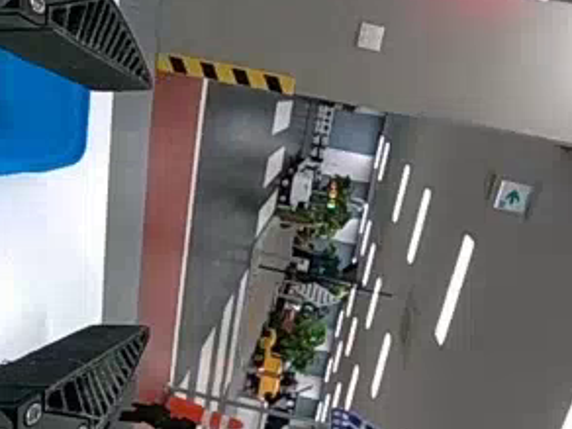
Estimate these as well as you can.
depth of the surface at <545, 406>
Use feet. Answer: 8.5 feet
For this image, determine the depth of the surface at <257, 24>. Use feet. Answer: 7.5 feet
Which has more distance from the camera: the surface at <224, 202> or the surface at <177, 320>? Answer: the surface at <224, 202>
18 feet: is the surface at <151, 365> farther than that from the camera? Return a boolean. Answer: false
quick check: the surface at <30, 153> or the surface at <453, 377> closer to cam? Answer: the surface at <30, 153>
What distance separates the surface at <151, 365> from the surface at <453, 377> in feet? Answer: 9.6 feet
